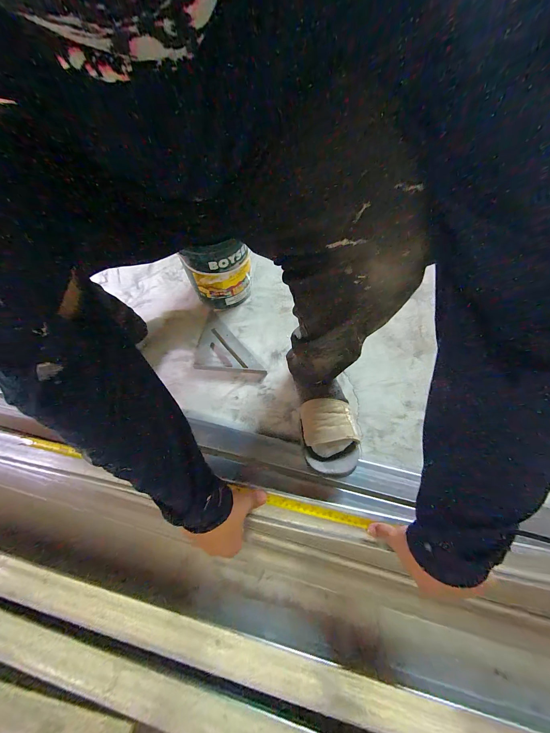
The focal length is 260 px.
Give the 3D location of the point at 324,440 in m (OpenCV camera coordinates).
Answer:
(0.085, 0.128, 0.453)

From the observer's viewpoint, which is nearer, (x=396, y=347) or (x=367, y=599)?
(x=367, y=599)

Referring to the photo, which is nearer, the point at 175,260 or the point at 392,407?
the point at 392,407

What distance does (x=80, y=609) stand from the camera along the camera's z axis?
38.7 cm

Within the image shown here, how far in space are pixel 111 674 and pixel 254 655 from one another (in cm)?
19.7

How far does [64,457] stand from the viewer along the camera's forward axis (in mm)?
465

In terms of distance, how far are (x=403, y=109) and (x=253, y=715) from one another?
0.676m

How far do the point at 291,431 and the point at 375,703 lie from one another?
0.382 m

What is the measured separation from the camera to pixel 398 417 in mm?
542

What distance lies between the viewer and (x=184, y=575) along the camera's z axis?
41.4 centimetres

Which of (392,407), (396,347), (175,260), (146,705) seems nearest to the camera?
(146,705)

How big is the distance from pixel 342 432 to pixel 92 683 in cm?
48.7

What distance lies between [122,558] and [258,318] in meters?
0.528

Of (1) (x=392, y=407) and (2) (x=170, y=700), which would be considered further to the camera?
(1) (x=392, y=407)

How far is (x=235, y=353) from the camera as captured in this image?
64.8 centimetres

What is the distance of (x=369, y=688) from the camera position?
348mm

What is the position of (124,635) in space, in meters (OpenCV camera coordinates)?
(-0.217, 0.387, 0.379)

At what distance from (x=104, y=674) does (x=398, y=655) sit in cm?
40.6

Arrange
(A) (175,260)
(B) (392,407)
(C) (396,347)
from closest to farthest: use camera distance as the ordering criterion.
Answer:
(B) (392,407) < (C) (396,347) < (A) (175,260)

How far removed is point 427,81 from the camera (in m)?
0.190

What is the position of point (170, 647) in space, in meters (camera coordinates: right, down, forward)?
(-0.149, 0.400, 0.374)

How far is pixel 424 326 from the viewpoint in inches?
24.06

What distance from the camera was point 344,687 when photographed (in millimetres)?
346
